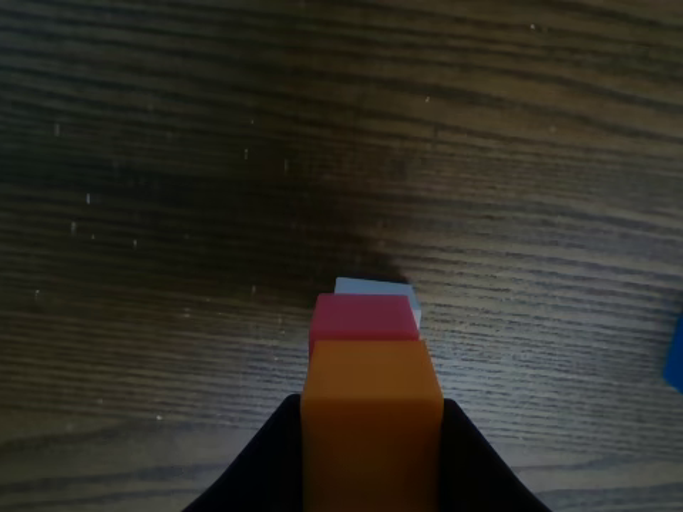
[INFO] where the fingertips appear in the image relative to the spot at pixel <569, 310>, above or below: Below.
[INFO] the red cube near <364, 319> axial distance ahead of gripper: 23 mm.
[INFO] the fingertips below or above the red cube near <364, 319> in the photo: Below.
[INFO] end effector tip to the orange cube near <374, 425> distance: 17 mm.
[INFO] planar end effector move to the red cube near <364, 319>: 1 mm to the left / 12 mm up.
